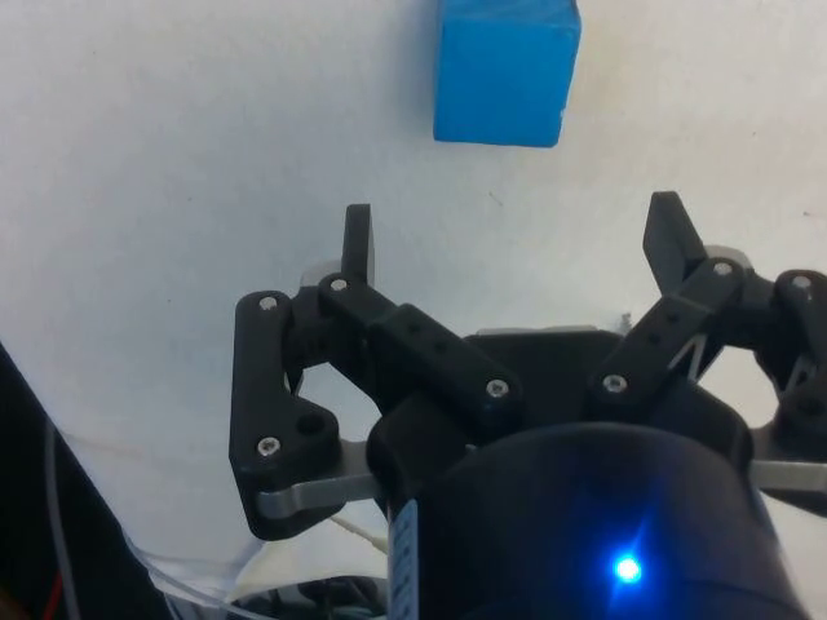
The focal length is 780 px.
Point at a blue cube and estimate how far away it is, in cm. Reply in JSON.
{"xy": [507, 54], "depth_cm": 27.9}
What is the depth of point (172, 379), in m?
0.503
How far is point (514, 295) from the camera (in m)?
0.435
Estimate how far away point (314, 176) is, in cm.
38.3
